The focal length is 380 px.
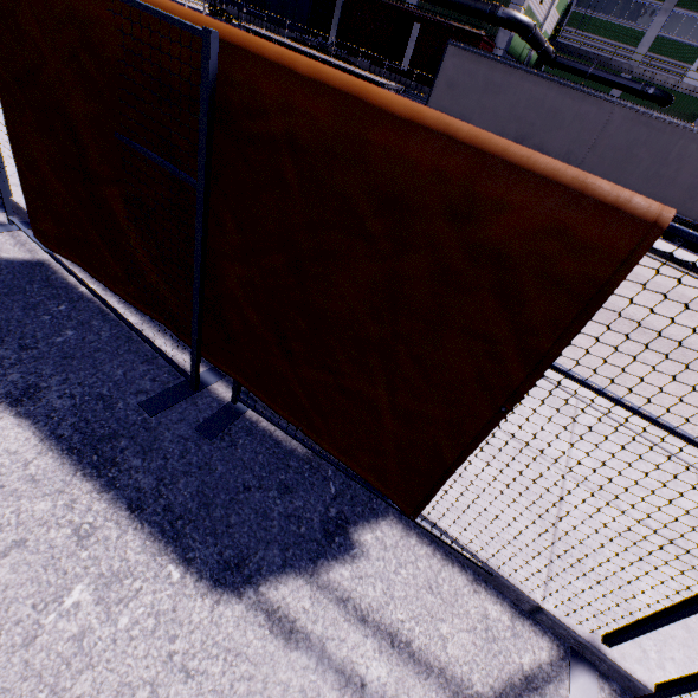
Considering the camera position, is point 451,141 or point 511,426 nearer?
point 451,141

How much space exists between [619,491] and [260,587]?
3062 mm

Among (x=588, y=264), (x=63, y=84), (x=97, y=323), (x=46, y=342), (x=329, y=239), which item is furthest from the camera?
(x=97, y=323)

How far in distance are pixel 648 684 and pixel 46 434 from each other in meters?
3.89

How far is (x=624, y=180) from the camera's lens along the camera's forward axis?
49.0ft

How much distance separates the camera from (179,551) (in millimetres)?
2162

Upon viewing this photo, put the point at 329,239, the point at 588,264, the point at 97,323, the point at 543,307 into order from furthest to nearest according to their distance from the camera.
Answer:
1. the point at 97,323
2. the point at 329,239
3. the point at 543,307
4. the point at 588,264

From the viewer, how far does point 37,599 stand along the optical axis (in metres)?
1.86

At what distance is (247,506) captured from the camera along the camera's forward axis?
2.45 m

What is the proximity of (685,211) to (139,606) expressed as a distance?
19.9 metres

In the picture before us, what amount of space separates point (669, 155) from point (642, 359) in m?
13.1

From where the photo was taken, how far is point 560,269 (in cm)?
138

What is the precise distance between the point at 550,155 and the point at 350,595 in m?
19.0

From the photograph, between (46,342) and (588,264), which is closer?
(588,264)

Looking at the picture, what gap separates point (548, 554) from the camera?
261cm

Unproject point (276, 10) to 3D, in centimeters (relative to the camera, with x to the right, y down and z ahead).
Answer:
(-582, -2740, 3030)

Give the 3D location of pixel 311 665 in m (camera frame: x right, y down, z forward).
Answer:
(-0.18, 1.60, 1.94)

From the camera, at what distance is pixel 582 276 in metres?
1.35

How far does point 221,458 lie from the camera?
2651 mm

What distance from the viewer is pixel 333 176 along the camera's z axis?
5.51 ft

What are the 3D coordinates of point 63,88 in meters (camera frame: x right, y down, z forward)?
(-1.74, -1.59, 2.33)

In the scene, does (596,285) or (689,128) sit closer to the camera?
(596,285)

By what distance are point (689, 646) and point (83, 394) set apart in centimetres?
435
